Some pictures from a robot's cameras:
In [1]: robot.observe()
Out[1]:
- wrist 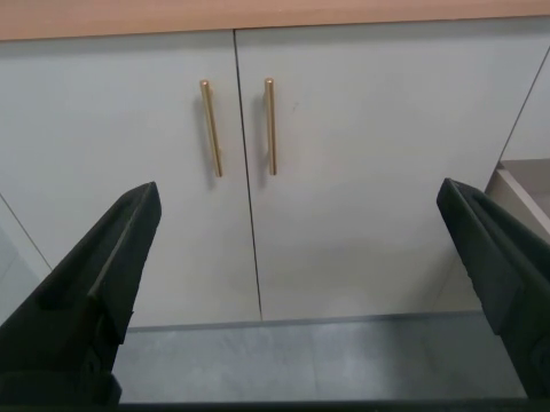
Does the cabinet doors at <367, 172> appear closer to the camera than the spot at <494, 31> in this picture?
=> no
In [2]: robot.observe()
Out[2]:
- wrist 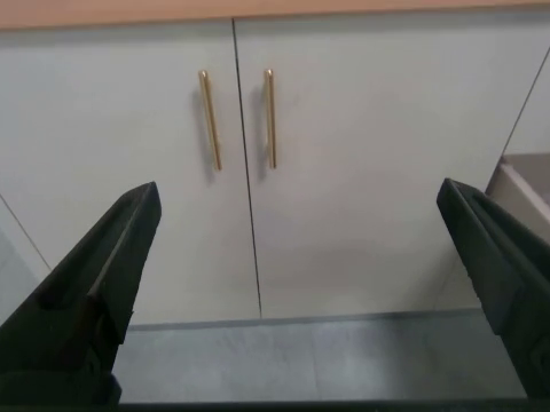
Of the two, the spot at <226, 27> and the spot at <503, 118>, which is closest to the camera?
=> the spot at <226, 27>
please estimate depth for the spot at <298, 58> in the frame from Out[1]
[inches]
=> 18.1 inches
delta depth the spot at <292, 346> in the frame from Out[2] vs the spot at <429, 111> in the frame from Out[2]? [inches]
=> 15.8 inches
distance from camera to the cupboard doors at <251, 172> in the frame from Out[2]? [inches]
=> 22.7 inches
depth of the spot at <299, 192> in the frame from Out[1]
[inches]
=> 23.9 inches
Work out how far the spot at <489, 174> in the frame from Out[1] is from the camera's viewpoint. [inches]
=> 23.9 inches
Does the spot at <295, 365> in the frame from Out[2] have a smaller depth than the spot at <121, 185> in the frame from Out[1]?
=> no
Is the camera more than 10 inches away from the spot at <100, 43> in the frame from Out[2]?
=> yes
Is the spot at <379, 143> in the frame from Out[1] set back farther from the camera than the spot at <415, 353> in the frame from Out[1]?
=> no
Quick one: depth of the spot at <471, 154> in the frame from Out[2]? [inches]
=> 22.8 inches
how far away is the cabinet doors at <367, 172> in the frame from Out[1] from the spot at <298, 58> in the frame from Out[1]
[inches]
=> 8.5 inches
